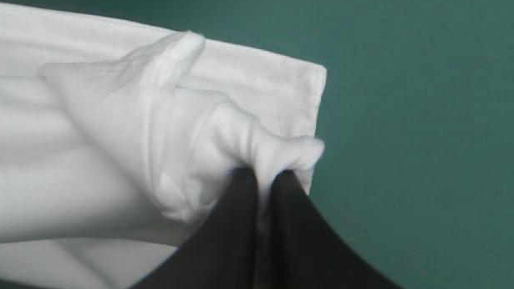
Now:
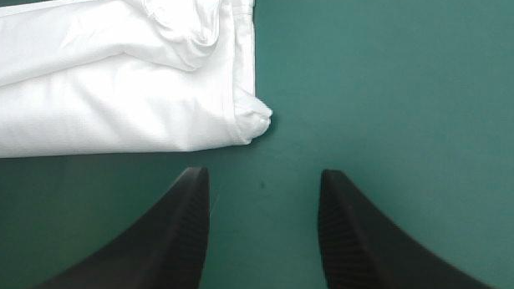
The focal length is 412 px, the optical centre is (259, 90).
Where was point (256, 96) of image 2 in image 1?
hidden
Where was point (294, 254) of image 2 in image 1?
out of view
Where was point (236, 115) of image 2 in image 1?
hidden
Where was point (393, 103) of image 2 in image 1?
[469, 254]
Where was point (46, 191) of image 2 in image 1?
out of view
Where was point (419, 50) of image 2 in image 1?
[508, 194]
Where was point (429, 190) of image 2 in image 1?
out of view
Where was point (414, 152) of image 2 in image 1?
out of view
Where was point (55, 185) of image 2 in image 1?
out of view
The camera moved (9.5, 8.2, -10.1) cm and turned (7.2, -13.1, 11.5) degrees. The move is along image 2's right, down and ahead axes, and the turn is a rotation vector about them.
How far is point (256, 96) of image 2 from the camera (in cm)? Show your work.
Same point in image 1: hidden, so can't triangulate
Depth by eye ≈ 31.8 cm
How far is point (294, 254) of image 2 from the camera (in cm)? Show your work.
Same point in image 1: out of view, so can't triangulate
Depth by eye ≈ 28.5 cm
